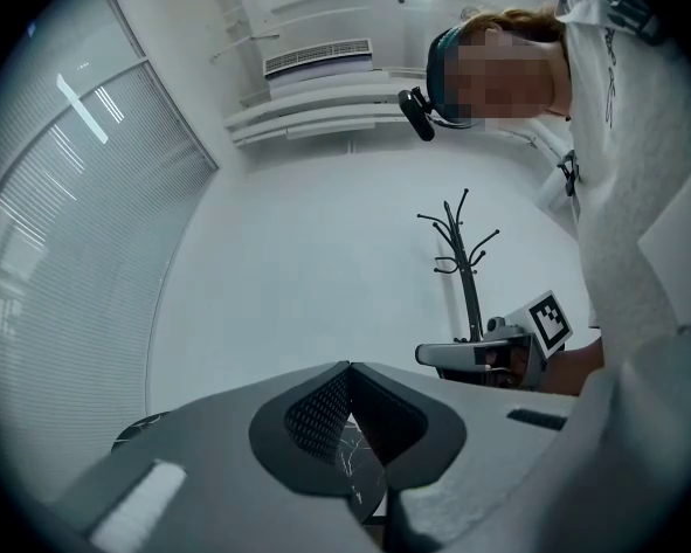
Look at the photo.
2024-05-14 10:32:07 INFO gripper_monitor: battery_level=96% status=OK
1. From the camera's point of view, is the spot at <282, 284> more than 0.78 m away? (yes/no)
yes
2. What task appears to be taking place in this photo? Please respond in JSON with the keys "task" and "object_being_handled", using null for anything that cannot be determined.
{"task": "a person wearing a head-mounted device is operating hand-held grippers", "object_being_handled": null}
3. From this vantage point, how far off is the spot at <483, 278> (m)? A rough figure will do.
about 0.85 m
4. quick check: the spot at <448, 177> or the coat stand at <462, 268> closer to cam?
the coat stand at <462, 268>
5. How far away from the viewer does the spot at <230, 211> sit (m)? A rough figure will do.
about 1.43 m
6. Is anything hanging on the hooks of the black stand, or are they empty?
The visible hooks of the black stand are empty.
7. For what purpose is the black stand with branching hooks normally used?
It is normally used for hanging coats, hats and similar items.
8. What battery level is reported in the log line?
96%
